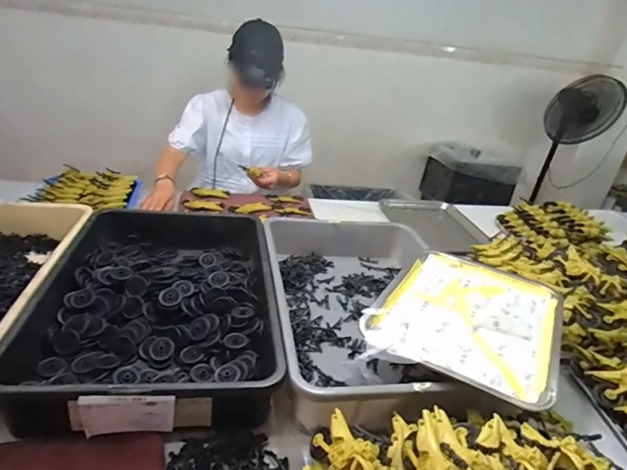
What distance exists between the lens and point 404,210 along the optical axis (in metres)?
1.383

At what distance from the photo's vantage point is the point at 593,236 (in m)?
1.151

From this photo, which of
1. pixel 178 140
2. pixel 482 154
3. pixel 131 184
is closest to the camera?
pixel 131 184

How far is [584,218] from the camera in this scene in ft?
3.891

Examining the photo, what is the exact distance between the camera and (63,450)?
48.3 centimetres

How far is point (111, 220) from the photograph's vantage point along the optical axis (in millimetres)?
866

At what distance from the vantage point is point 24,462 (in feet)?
1.530

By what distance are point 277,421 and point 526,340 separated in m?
0.395

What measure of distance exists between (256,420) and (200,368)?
11.9cm

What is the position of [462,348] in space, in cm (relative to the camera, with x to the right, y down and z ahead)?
(21.7, 16.6, 61.3)

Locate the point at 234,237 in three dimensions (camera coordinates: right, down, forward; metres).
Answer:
(-0.187, 0.006, 0.968)

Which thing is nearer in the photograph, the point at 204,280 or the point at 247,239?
the point at 204,280

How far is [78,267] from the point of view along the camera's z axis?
715 millimetres

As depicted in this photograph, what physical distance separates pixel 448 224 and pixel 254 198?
0.637 m

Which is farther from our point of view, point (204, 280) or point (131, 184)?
point (131, 184)

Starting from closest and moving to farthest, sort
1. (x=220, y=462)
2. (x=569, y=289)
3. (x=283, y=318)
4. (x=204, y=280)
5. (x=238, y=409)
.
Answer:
(x=220, y=462) < (x=238, y=409) < (x=283, y=318) < (x=204, y=280) < (x=569, y=289)

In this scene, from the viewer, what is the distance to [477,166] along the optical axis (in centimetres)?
237.1

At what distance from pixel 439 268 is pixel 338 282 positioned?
21.9cm

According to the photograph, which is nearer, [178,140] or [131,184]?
[131,184]

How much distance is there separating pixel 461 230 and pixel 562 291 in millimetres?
552

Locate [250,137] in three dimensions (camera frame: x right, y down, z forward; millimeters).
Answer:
(-221, -342, 1439)

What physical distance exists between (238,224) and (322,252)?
0.701 ft

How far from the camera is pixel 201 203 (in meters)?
1.155
